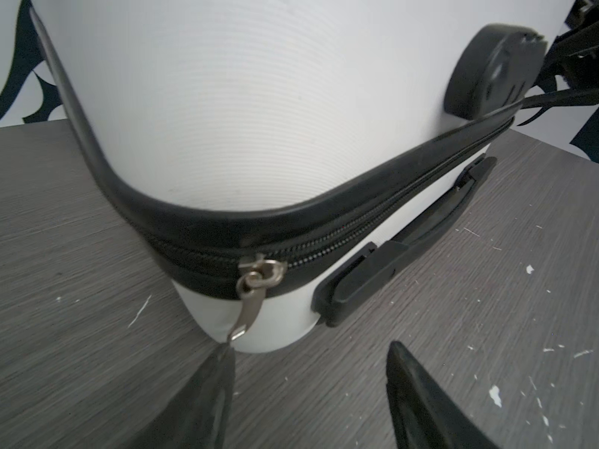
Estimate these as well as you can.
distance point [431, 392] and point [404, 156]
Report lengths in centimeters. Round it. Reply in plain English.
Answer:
Point [404, 156] lies at a distance from point [431, 392] of about 8 cm.
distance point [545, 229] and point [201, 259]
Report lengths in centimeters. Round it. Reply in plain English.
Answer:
Point [201, 259] lies at a distance from point [545, 229] of about 38 cm.
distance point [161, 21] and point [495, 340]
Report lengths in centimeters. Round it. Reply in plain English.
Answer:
Point [495, 340] lies at a distance from point [161, 21] of about 25 cm.
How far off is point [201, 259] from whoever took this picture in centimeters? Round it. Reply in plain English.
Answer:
Along the camera's viewing axis, point [201, 259] is 8 cm out.
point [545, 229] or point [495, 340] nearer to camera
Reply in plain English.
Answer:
Of point [545, 229] and point [495, 340], nearest the camera position is point [495, 340].
